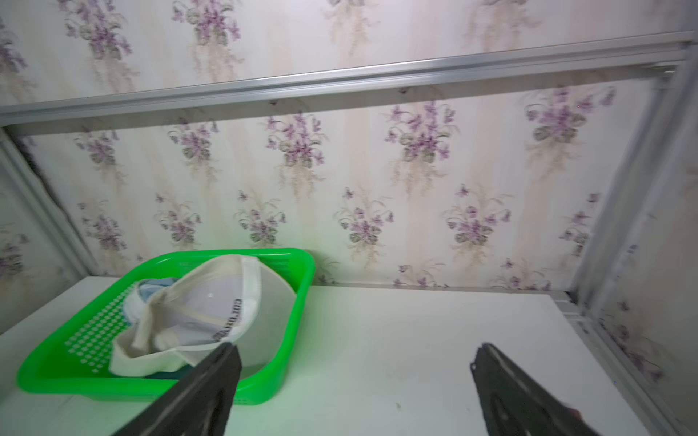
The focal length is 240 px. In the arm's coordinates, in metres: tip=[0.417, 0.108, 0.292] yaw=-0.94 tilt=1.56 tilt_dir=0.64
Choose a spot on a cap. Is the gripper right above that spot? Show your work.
Cap: pixel (203, 313)
Where the gripper would land: below the picture
Offset right in the picture ~ -0.291 m
Offset up in the picture ~ 0.251 m
Picture right, in the arm's axes = (cos(yaw), sin(yaw)) = (cos(-0.94), sin(-0.94)) = (0.590, -0.808)
Picture up, in the arm's axes = (-sin(yaw), cos(yaw)) = (0.808, 0.590)
Move = offset right * picture right + offset up * picture up = -0.291 * (0.590, -0.808) + 0.251 * (0.808, 0.590) = (0.031, 0.383) m
New position = tip + move = (0.417, 0.108) + (0.031, 0.383) = (0.448, 0.491) m
Distance to move = sqrt(0.031**2 + 0.383**2) = 0.384 m
Lined up (within 0.02 m)? 0.384 >= 0.02, so no
